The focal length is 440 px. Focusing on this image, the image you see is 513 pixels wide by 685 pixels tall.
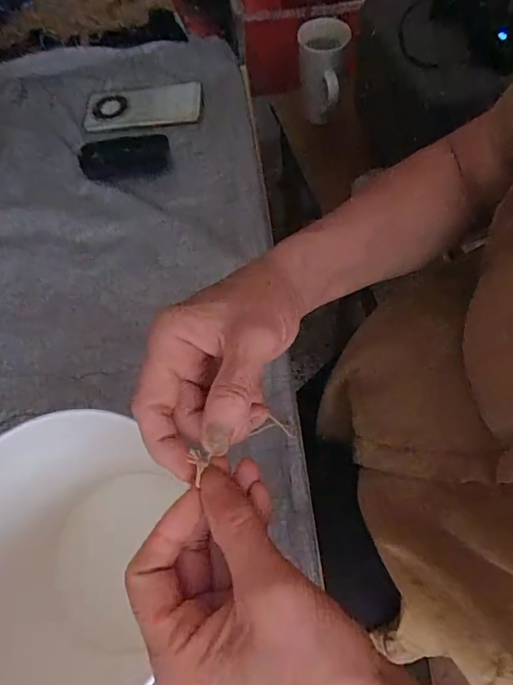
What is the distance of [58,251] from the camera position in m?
0.503

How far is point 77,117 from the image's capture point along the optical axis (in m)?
0.575

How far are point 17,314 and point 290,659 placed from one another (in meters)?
0.435

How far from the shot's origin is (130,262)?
0.486 metres

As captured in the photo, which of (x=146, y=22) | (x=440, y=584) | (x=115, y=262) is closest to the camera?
(x=440, y=584)

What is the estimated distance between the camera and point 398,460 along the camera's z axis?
1.245 ft

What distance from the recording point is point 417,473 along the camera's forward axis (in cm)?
36.8

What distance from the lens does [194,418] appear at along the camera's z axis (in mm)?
244

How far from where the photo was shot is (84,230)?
1.671ft

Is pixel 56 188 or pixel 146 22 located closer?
pixel 56 188

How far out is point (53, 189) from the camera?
1.751 ft

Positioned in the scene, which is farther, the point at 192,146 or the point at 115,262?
the point at 192,146

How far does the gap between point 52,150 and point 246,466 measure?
505 millimetres

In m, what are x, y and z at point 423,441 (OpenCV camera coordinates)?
(0.143, 0.085, 0.374)

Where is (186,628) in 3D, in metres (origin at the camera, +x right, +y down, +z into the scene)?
(-0.030, 0.122, 0.186)

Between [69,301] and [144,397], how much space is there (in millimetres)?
294

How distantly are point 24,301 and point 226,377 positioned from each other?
0.354 metres

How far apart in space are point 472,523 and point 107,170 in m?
0.528

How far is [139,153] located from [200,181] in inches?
3.43

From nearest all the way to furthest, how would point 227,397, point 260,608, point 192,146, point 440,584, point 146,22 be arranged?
point 260,608
point 227,397
point 440,584
point 192,146
point 146,22

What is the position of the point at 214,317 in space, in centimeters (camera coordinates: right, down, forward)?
(-2.3, -1.4, 24.1)

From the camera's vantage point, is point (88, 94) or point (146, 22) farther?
point (146, 22)

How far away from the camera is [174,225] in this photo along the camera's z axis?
0.500 m
